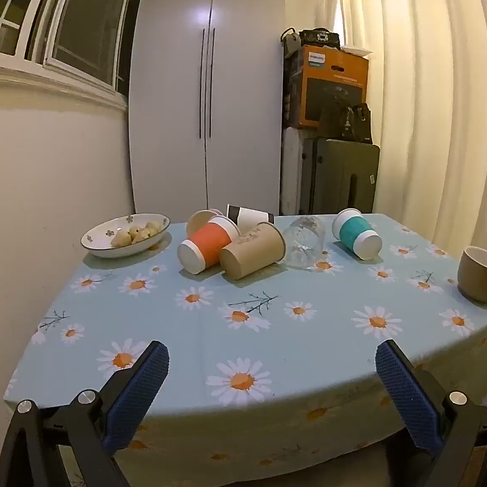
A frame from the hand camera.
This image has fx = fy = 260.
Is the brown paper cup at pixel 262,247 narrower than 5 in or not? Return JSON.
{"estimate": true}
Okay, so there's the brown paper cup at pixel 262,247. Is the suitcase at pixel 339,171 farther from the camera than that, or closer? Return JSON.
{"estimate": "farther"}
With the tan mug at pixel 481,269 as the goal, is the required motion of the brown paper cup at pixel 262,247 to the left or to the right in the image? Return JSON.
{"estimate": "right"}
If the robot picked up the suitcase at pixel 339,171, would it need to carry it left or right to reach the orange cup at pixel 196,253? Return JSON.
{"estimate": "left"}
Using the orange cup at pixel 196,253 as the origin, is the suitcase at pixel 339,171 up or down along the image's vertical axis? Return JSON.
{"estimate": "up"}
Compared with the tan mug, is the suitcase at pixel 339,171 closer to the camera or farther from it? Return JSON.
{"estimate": "farther"}
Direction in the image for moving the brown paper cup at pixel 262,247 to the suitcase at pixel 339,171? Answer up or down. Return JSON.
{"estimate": "up"}
